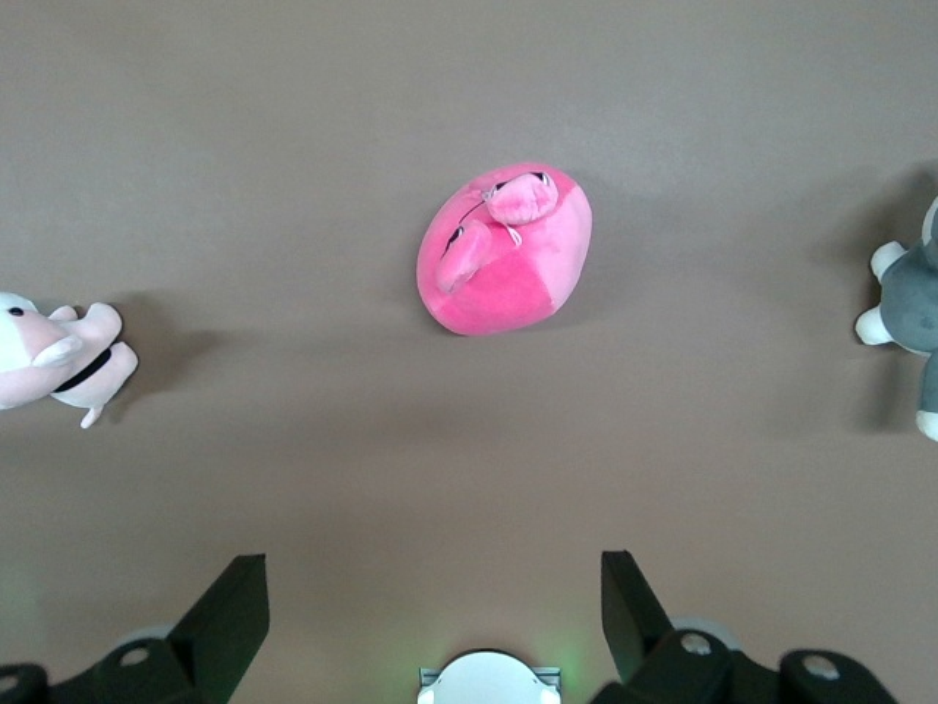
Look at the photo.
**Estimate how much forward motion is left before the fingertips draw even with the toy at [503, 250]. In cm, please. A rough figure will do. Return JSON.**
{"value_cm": 33}

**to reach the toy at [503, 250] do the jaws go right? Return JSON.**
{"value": true}

